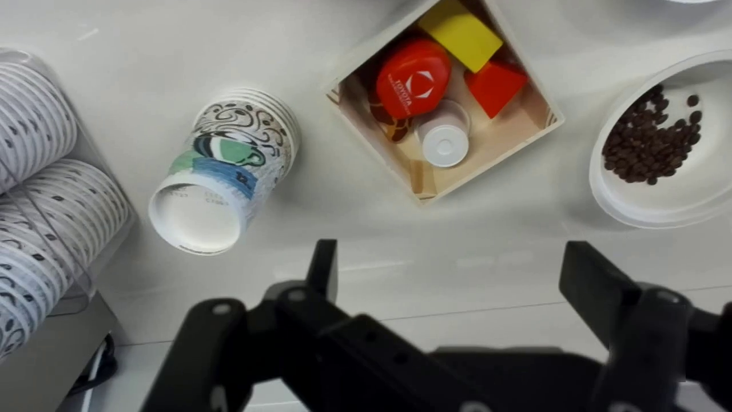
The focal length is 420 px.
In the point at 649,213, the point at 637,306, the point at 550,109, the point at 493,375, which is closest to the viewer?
the point at 493,375

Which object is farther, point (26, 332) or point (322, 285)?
point (26, 332)

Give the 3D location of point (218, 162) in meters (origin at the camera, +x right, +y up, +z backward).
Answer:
(-0.098, 0.030, -0.276)

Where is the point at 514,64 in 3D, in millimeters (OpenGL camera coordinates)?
(111, 109, -318)

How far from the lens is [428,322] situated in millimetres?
527

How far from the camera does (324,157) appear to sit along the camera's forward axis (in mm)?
400

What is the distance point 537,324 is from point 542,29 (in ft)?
1.151

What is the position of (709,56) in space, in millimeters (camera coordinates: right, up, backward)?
(242, 107, -298)

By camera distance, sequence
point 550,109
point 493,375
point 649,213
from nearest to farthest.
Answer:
1. point 493,375
2. point 550,109
3. point 649,213

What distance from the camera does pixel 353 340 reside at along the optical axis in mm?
89

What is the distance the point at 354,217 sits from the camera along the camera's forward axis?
0.438 m

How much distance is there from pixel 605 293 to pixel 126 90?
0.395m

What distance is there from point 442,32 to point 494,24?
0.038 m

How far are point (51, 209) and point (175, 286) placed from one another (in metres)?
0.183

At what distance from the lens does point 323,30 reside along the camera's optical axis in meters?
0.337

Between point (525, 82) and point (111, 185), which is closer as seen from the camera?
point (525, 82)

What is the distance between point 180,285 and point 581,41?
485mm

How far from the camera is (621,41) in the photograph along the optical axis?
0.334 meters

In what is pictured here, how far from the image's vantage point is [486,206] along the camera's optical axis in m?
0.427

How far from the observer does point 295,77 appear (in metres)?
0.358

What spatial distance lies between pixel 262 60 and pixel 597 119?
295 millimetres

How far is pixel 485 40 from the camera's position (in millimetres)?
308

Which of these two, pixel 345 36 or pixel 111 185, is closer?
pixel 345 36
